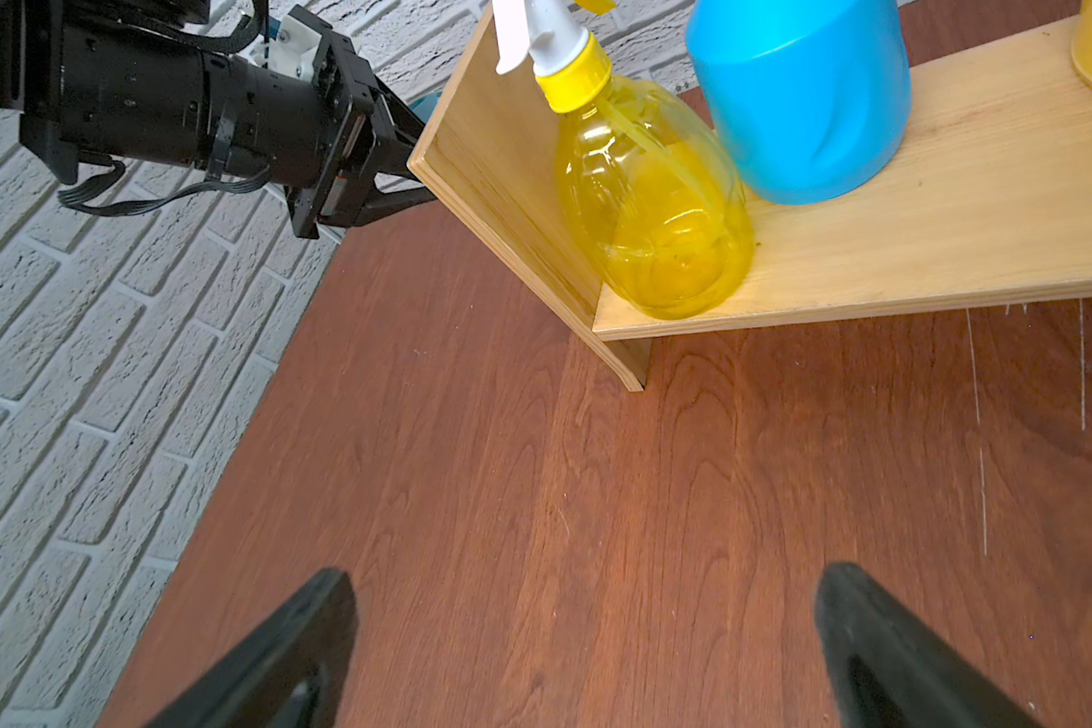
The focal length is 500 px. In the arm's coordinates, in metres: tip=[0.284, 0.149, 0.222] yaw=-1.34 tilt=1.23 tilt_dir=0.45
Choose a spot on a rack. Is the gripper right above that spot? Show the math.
Rack: at (986, 211)
Spot straight below the gripper: (837, 701)
Gap right in the image ≈ 0.130 m
Gap up in the image ≈ 0.161 m
Image right, in the arm's axes = (cos(yaw), sin(yaw)) = (cos(-1.34), sin(-1.34)) = (0.229, -0.973)
Image up, in the arm's axes = (-sin(yaw), cos(yaw)) = (0.973, 0.229)
Move = gap right * image right + gap up * image up = 0.130 * (0.229, -0.973) + 0.161 * (0.973, 0.229) = (0.186, -0.090) m
Goal = tip + move = (0.284, 0.149) + (0.186, -0.090) = (0.470, 0.059) m
Distance to move = sqrt(0.186^2 + (-0.090)^2) = 0.207 m
Lined up (within 0.02 m)? 0.207 >= 0.02, so no
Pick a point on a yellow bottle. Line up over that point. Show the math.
Yellow bottle: at (655, 202)
Spot straight below the gripper: (837, 701)
Gap right in the image ≈ 0.000 m
Gap up in the image ≈ 0.170 m
Image right, in the arm's axes = (cos(yaw), sin(yaw)) = (cos(-1.34), sin(-1.34)) = (0.229, -0.973)
Image up, in the arm's axes = (-sin(yaw), cos(yaw)) = (0.973, 0.229)
Move = gap right * image right + gap up * image up = 0.000 * (0.229, -0.973) + 0.170 * (0.973, 0.229) = (0.165, 0.039) m
Goal = tip + move = (0.284, 0.149) + (0.165, 0.039) = (0.449, 0.188) m
Distance to move = sqrt(0.165^2 + 0.039^2) = 0.170 m
Already lined up (within 0.02 m)? 0.170 >= 0.02, so no
